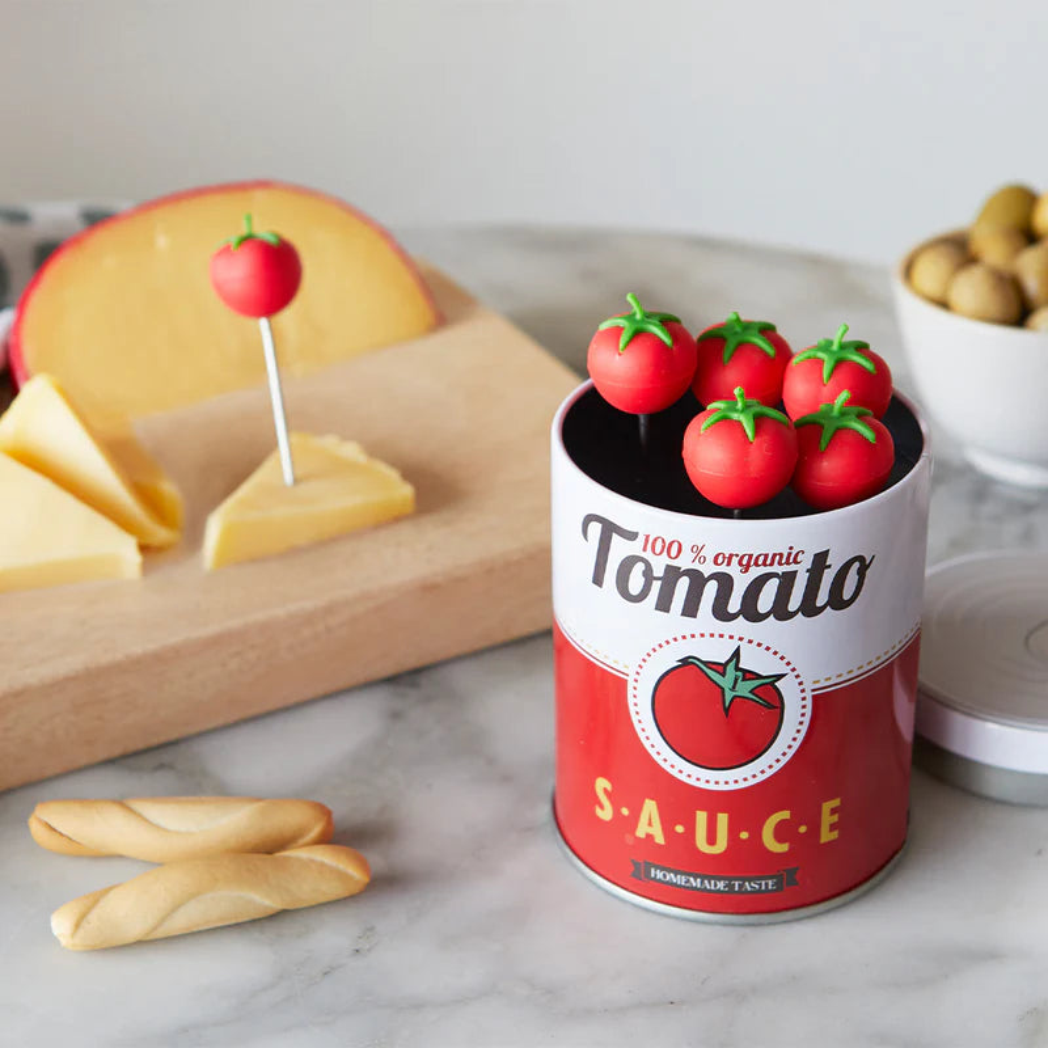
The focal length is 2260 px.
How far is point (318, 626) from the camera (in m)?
0.490
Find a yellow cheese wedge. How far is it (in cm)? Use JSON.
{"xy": [176, 316], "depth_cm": 59.7}
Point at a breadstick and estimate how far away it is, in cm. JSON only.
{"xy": [208, 896], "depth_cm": 42.4}
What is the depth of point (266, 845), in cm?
44.0
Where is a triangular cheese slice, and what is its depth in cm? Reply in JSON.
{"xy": [307, 502], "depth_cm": 51.1}
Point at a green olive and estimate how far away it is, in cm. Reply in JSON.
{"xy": [984, 294], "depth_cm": 52.9}
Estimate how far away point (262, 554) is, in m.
0.510
